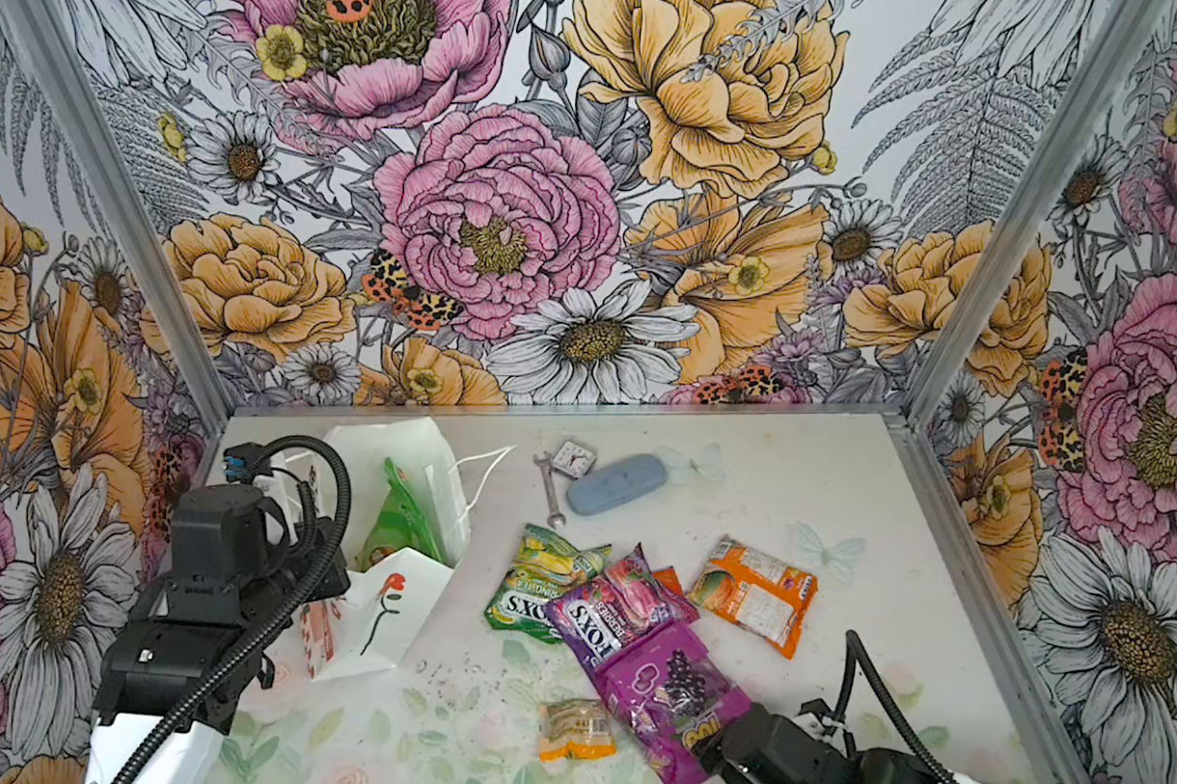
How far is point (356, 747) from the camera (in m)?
0.87
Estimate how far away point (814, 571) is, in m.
1.04
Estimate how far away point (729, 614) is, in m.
0.97
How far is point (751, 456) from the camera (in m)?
1.18
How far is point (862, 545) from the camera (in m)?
1.06
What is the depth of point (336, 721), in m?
0.89
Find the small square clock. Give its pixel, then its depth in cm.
(574, 460), 114.0 cm
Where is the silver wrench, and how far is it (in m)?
(544, 462), 1.156 m
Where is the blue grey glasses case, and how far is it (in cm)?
(616, 484), 110.3 cm
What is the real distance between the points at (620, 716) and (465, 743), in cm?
19.1
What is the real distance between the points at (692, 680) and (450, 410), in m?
0.64
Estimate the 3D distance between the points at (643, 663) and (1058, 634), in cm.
56.2
